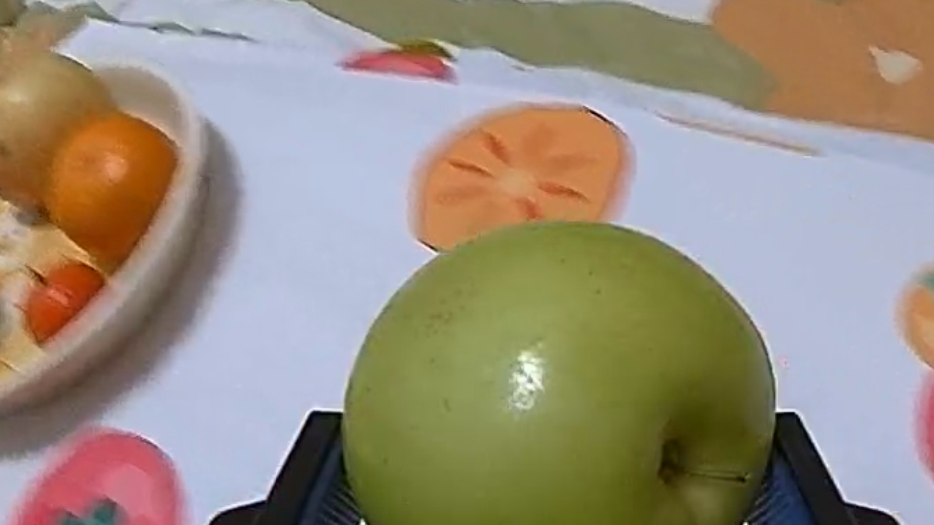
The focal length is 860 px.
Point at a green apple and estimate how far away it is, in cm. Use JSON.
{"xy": [562, 397], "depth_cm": 8.6}
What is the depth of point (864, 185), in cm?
29.6
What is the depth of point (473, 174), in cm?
33.1
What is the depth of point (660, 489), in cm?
8.7
